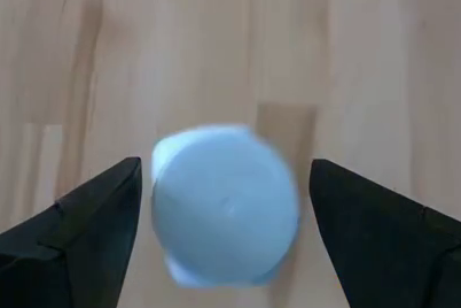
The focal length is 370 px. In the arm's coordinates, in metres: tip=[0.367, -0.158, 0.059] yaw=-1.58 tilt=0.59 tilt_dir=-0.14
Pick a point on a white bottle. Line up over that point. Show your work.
White bottle: pixel (224, 203)
Spot straight below the gripper: (233, 177)
Offset right in the picture ≈ -0.005 m
Offset up in the picture ≈ -0.007 m
Picture right, in the arm's axes = (cos(yaw), sin(yaw)) = (cos(-1.58), sin(-1.58)) = (-0.009, -1.000)
Picture up, in the arm's axes = (-sin(yaw), cos(yaw)) = (1.000, -0.009)
Move = offset right · picture right + offset up · picture up = -0.005 · (-0.009, -1.000) + (-0.007) · (1.000, -0.009) = (-0.007, 0.005) m
Goal = tip + move = (0.367, -0.158) + (-0.007, 0.005) = (0.360, -0.153) m
Length of the move = √((-0.007)² + 0.005²) = 0.009 m
Lined up to begin with (within 0.02 m)? 0.009 < 0.02, so yes
